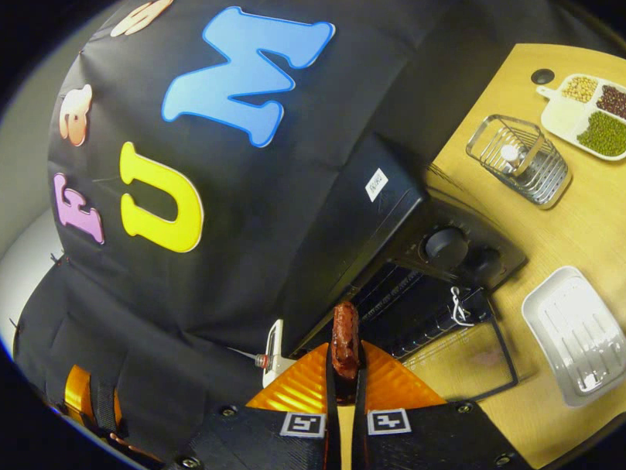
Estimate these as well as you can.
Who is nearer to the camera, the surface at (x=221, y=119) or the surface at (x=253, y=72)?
I'd say the surface at (x=253, y=72).
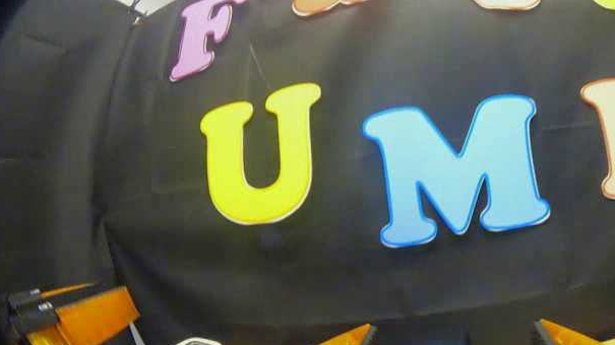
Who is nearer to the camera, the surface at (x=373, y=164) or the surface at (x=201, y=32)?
I'd say the surface at (x=373, y=164).
